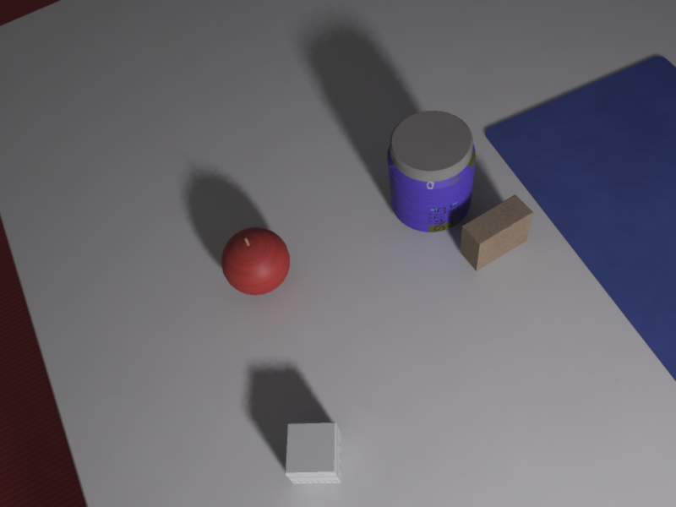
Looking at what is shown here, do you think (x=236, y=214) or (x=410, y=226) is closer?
(x=410, y=226)

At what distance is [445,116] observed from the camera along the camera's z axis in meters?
0.590

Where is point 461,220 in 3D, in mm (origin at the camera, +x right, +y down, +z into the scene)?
(125, -34, 638)

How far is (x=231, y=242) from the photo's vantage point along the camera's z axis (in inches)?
23.48

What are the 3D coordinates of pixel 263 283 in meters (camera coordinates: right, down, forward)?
(-0.070, 0.028, 0.590)

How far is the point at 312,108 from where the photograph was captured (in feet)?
2.462

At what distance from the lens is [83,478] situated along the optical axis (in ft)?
1.824

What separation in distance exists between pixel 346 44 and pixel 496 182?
11.03 inches

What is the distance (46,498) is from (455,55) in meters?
1.188

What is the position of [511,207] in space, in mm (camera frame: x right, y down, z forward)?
(161, -43, 588)

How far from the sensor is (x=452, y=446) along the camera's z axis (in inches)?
20.95

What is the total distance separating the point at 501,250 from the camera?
608 millimetres

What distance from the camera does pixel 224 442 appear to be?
0.557 m

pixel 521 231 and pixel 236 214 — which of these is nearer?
pixel 521 231

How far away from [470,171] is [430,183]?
0.040 metres

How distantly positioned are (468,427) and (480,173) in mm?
271

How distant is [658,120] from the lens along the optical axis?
26.67 inches

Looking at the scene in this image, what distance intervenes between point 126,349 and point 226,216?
0.172 metres

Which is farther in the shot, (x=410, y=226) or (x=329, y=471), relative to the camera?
(x=410, y=226)

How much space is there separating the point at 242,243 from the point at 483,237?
0.728ft

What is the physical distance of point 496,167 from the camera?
2.211ft

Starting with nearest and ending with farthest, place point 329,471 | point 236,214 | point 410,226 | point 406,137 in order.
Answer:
point 329,471, point 406,137, point 410,226, point 236,214

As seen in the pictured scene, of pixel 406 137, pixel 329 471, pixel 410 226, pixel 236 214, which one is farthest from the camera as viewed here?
pixel 236 214
